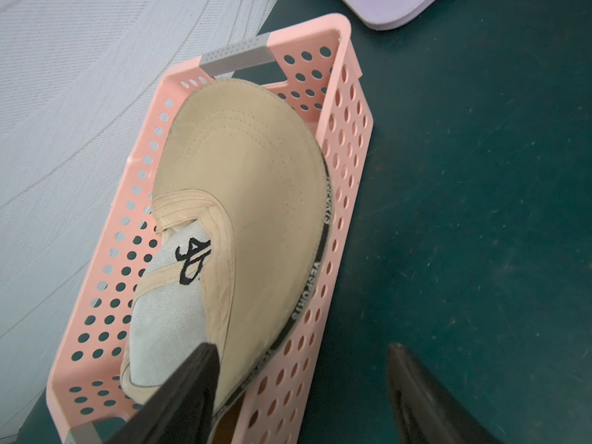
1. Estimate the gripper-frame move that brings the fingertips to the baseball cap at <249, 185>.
3.0 centimeters left, 3.8 centimeters up and 7.5 centimeters forward
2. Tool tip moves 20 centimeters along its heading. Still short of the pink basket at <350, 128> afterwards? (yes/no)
no
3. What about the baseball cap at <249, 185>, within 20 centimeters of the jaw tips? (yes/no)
yes
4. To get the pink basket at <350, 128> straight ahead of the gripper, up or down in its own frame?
up
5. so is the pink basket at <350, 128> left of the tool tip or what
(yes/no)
no
